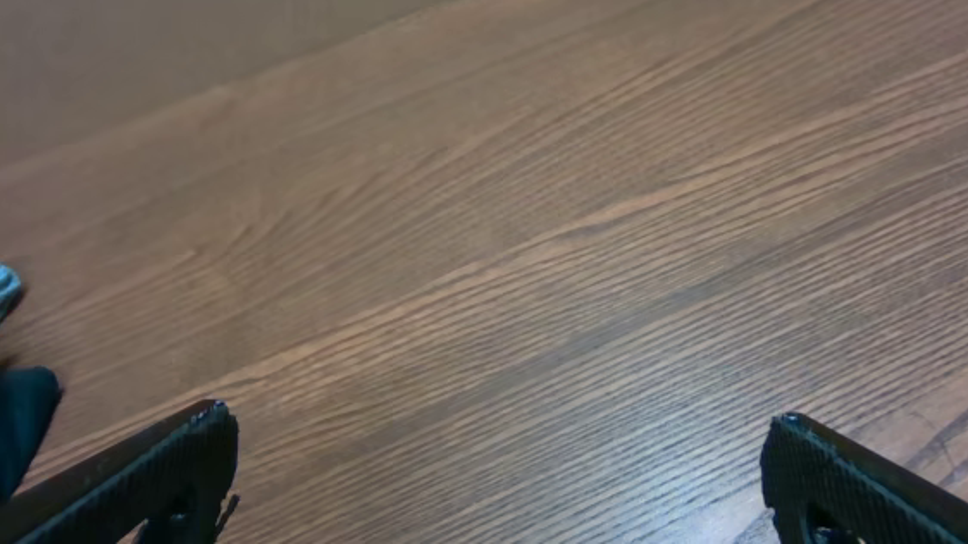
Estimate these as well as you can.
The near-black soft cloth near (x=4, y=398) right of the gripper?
Nope.
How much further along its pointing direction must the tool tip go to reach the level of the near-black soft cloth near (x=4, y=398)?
Roughly 14.5 centimetres ahead of the tips.
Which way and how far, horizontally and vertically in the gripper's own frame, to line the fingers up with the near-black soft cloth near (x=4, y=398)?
Shift 25.4 centimetres left and 12.6 centimetres down.
